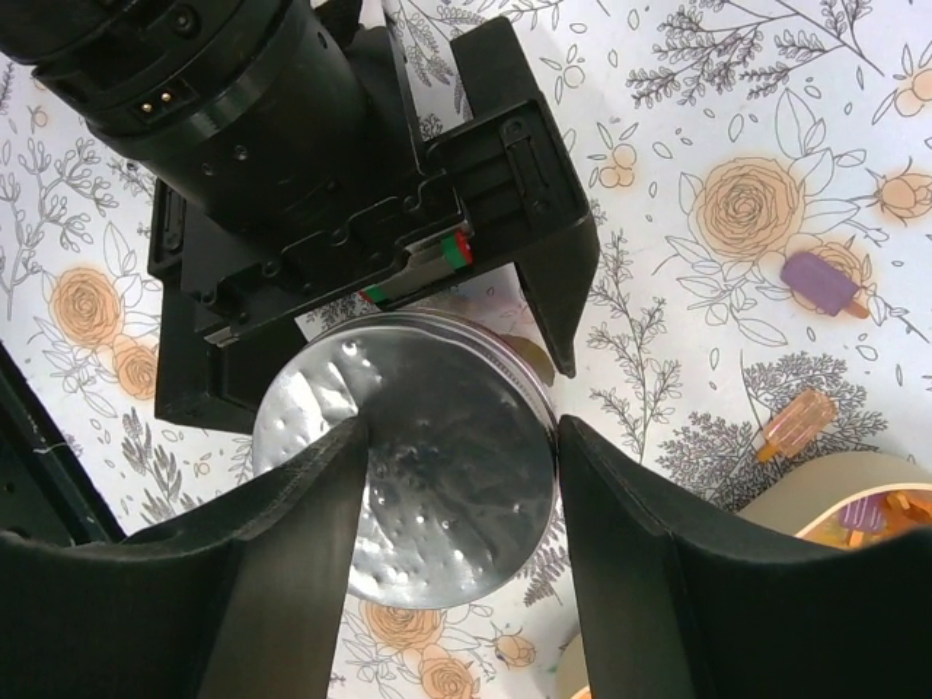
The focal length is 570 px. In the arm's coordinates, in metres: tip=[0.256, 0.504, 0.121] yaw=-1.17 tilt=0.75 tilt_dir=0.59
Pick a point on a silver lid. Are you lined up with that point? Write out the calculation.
Silver lid: at (437, 481)
Going straight down, the gripper lands at: (461, 429)
Offset right in the image: about -0.008 m
Offset up in the image: about -0.015 m
Image right, in the arm's axes = (cos(yaw), sin(yaw)) = (cos(-1.17), sin(-1.17)) = (0.390, -0.921)
Image up, in the arm's axes = (-sin(yaw), cos(yaw)) = (0.921, 0.390)
Move = offset right * image right + offset up * image up = -0.008 * (0.390, -0.921) + (-0.015) * (0.921, 0.390) = (-0.017, 0.002) m
Target = tip + move = (0.256, 0.504) + (-0.017, 0.002) = (0.239, 0.506) m
Length of the move = sqrt((-0.017)^2 + 0.002^2) = 0.017 m
Lined up (within 0.02 m)? 0.017 < 0.02, so yes
